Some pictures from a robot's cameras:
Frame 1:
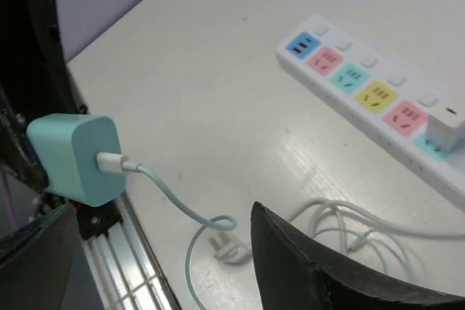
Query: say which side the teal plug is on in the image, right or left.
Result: Left.
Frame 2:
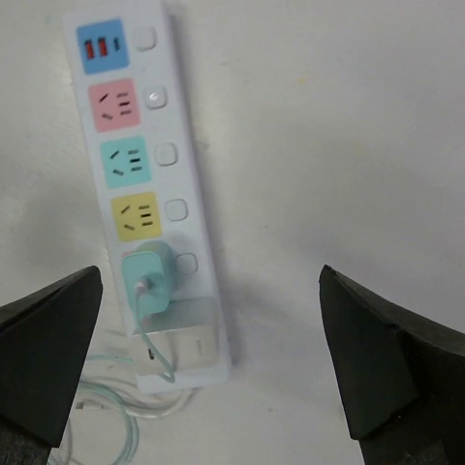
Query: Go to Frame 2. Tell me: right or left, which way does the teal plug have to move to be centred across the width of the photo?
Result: Right.
